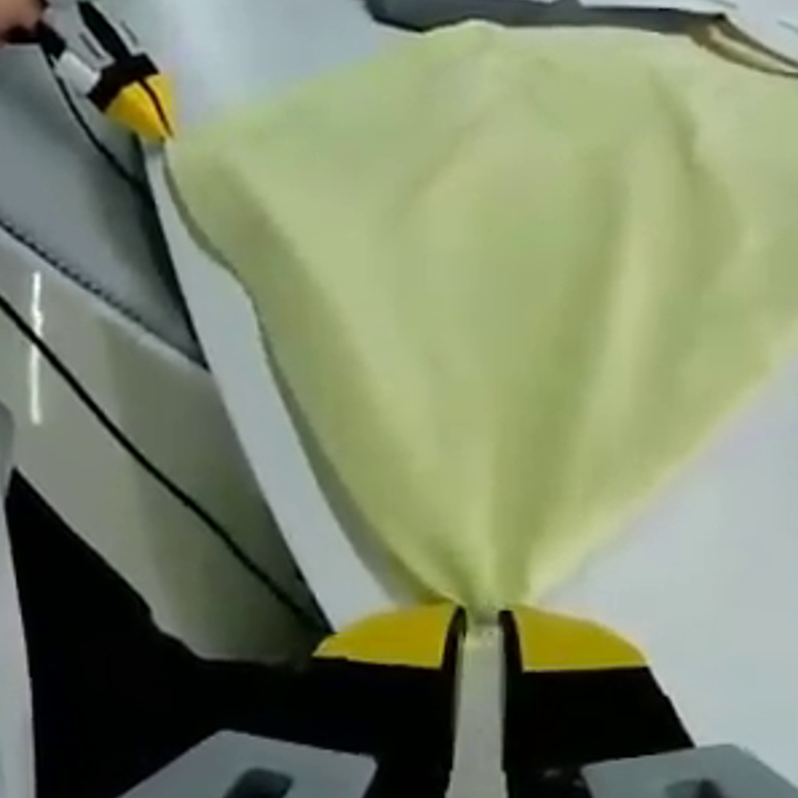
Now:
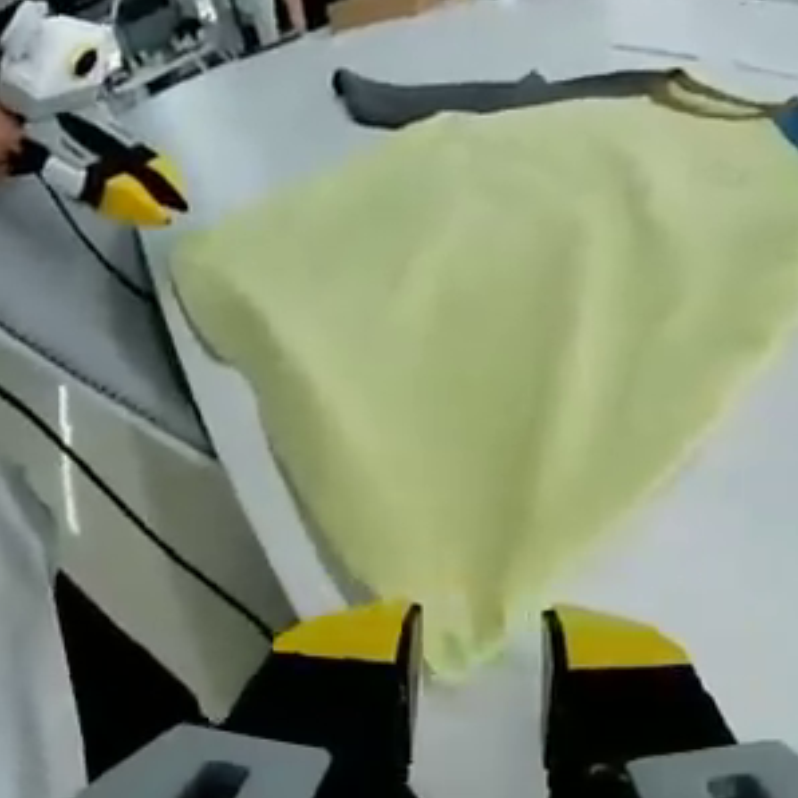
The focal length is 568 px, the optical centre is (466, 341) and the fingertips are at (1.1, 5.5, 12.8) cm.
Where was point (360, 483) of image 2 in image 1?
[374, 413]
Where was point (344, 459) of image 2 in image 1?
[356, 383]
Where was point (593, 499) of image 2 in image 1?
[632, 457]
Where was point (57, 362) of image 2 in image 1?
[36, 250]
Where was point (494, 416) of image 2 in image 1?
[526, 351]
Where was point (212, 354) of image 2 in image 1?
[209, 252]
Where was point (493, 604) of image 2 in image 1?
[523, 563]
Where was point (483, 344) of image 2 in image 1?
[514, 269]
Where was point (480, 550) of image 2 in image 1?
[509, 502]
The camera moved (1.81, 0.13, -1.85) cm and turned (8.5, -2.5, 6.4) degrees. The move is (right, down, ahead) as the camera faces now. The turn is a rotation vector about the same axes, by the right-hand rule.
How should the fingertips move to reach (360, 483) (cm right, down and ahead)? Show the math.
In image 1: (374, 413)
Lens distortion: small
Without the rotation = (374, 413) rotated by (-8.5, 2.5, -6.4) degrees = (410, 509)
Parallax in x = 410 - 360 = 50 px
Pixels from centre = 410 - 466 = -56 px
Depth = (focal length * move right - pixels from centre * move ahead) / parallax = (568 * 1.81 - (-56) * (-1.85)) / 50 = (1028.08 - 103.6) / 50 = 924.48 / 50 = 18.5 cm
Right of the camera ≈ -3.6 cm
Down from the camera ≈ 4.8 cm
From the fingertips = (right, down, depth) - fingertips = (-3.6, 4.8, 18.5) - (1.1, 5.5, 12.8) = (-4.7, -0.7, 5.7) cm
Between the fingers? no
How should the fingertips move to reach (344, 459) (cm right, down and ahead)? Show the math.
In image 1: (356, 383)
Lens distortion: small
Without the rotation = (356, 383) rotated by (-8.5, 2.5, -6.4) degrees = (389, 479)
Parallax in x = 389 - 344 = 45 px
Pixels from centre = 389 - 466 = -77 px
Depth = (focal length * move right - pixels from centre * move ahead) / parallax = (568 * 1.81 - (-77) * (-1.85)) / 45 = (1028.08 - 142.45) / 45 = 885.63 / 45 = 19.7 cm
Right of the camera ≈ -4.4 cm
Down from the camera ≈ 4.2 cm
From the fingertips = (right, down, depth) - fingertips = (-4.4, 4.2, 19.7) - (1.1, 5.5, 12.8) = (-5.5, -1.3, 6.9) cm
Between the fingers? no
